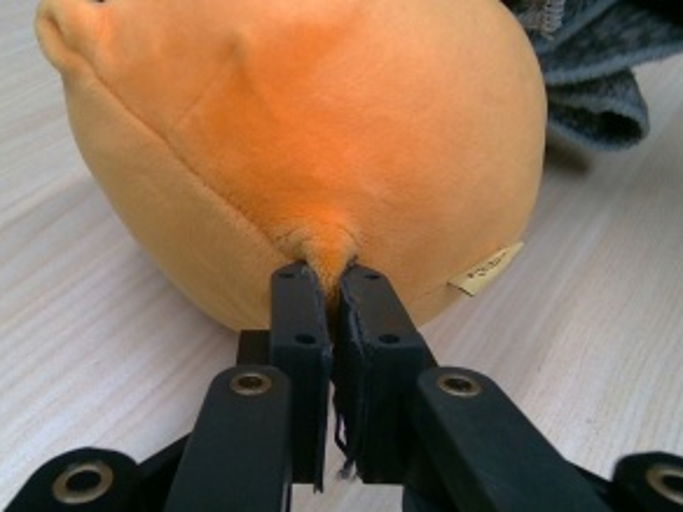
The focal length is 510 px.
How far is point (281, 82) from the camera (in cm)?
11.1
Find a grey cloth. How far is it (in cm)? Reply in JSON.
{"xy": [595, 38], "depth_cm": 19.9}
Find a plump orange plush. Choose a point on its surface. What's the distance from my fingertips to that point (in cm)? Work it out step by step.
Where the fingertips would meet: at (324, 314), depth ≈ 11.4 cm
Plump orange plush: at (312, 132), depth ≈ 11.3 cm
Ahead = object depth - fingertip depth = 11.3 - 11.4 = -0.1 cm
Right of the fingertips ≈ -0.3 cm
Down from the fingertips ≈ -4.1 cm
Straight-line distance = √(ahead² + right² + down²) = √((-0.1)² + (-0.3)² + (-4.1)²) = 4.1 cm
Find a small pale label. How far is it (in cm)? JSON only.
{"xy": [478, 274], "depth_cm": 12.9}
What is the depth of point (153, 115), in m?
0.120
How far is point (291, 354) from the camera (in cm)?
7.7
